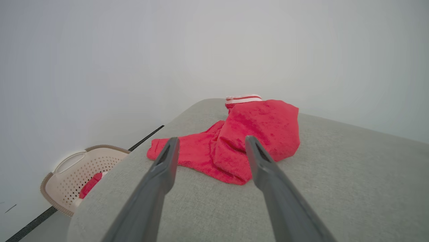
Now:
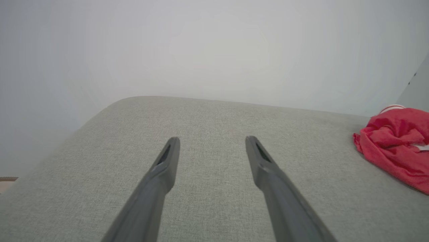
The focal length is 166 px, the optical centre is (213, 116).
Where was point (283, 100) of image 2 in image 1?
[366, 121]
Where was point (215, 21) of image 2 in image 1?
[304, 35]
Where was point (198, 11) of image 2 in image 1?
[290, 25]
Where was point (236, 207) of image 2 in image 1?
[327, 209]
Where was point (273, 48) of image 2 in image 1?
[364, 66]
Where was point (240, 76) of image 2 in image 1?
[321, 90]
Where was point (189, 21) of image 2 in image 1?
[278, 34]
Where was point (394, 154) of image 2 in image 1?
out of view
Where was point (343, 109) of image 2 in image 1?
out of view
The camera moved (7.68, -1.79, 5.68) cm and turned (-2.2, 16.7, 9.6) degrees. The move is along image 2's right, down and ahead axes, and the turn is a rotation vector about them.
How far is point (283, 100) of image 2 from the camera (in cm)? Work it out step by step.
In image 1: (366, 121)
Lens distortion: too large to triangulate
Depth by eye ≈ 62.6 cm
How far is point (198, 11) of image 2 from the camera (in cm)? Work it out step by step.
In image 1: (290, 25)
Lens distortion: small
Corrected for the turn = (290, 25) rotated by (2.2, -16.7, -9.6) degrees = (223, 16)
Parallax in x = 223 − 198 = 25 px
Pixels from centre = 223 − 213 = 10 px
Depth = (focal length × move right − pixels from centre × move ahead) / parallax = (166 × 7.68 − 10 × 5.68) / 25 = (1274.88 − 56.8) / 25 = 1218.08 / 25 = 48.7 cm
